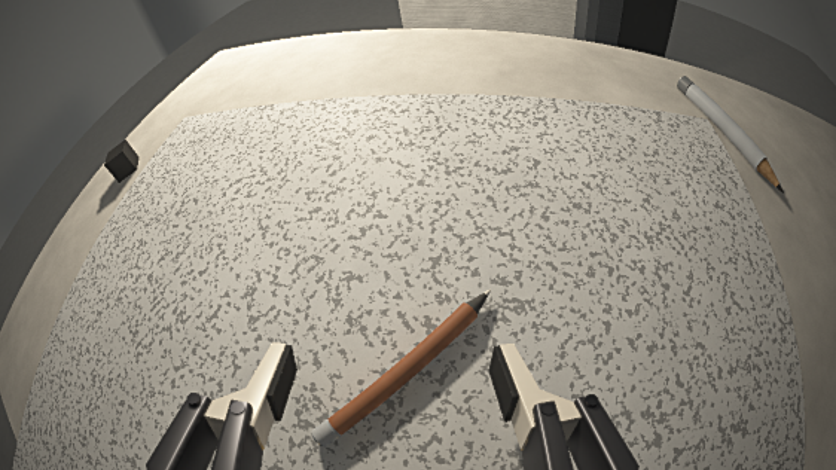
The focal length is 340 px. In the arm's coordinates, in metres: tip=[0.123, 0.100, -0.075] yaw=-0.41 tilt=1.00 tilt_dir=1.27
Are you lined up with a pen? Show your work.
Pen: pixel (399, 372)
Spot straight below the gripper: (400, 371)
Gap right in the picture ≈ 0.000 m
Gap up in the picture ≈ 0.000 m
Picture right, in the arm's axes = (cos(yaw), sin(yaw)) = (cos(-0.41), sin(-0.41)) = (0.917, -0.399)
Picture up, in the arm's axes = (-sin(yaw), cos(yaw)) = (0.399, 0.917)
Move = gap right × picture right + gap up × picture up = 0.000 × (0.917, -0.399) + 0.000 × (0.399, 0.917) = (0.000, 0.000) m
New position = tip + move = (0.123, 0.100) + (0.000, 0.000) = (0.123, 0.100) m
Length of the move = √(0.000² + 0.000²) = 0.000 m
Lined up (within 0.02 m)? 0.000 < 0.02, so yes
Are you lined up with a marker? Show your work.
Marker: pixel (729, 130)
Spot straight below the gripper: (400, 371)
Gap right in the picture ≈ 0.275 m
Gap up in the picture ≈ 0.132 m
Picture right, in the arm's axes = (cos(yaw), sin(yaw)) = (cos(-0.41), sin(-0.41)) = (0.917, -0.399)
Picture up, in the arm's axes = (-sin(yaw), cos(yaw)) = (0.399, 0.917)
Move = gap right × picture right + gap up × picture up = 0.275 × (0.917, -0.399) + 0.132 × (0.399, 0.917) = (0.305, 0.011) m
New position = tip + move = (0.123, 0.100) + (0.305, 0.011) = (0.428, 0.111) m
Length of the move = √(0.305² + 0.011²) = 0.305 m
Lined up (within 0.02 m)? 0.305 ≥ 0.02, so no
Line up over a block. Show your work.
Block: pixel (122, 161)
Spot straight below the gripper: (400, 371)
Gap right in the picture ≈ -0.295 m
Gap up in the picture ≈ 0.186 m
Picture right, in the arm's axes = (cos(yaw), sin(yaw)) = (cos(-0.41), sin(-0.41)) = (0.917, -0.399)
Picture up, in the arm's axes = (-sin(yaw), cos(yaw)) = (0.399, 0.917)
Move = gap right × picture right + gap up × picture up = -0.295 × (0.917, -0.399) + 0.186 × (0.399, 0.917) = (-0.196, 0.288) m
New position = tip + move = (0.123, 0.100) + (-0.196, 0.288) = (-0.073, 0.388) m
Length of the move = √((-0.196)² + 0.288²) = 0.348 m
Lined up before the move (within 0.02 m)? 0.348 ≥ 0.02, so no
